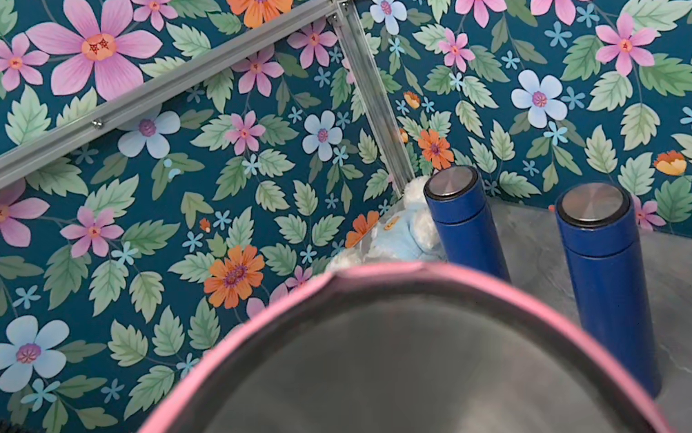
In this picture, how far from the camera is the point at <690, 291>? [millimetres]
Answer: about 525 millimetres
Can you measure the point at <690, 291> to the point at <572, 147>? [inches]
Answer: about 9.0 inches
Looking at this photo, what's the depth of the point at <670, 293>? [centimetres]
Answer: about 53.5 centimetres
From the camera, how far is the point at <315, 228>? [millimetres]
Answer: about 896 millimetres
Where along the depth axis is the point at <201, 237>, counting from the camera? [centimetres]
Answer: about 76.3 centimetres
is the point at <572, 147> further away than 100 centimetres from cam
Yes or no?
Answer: no
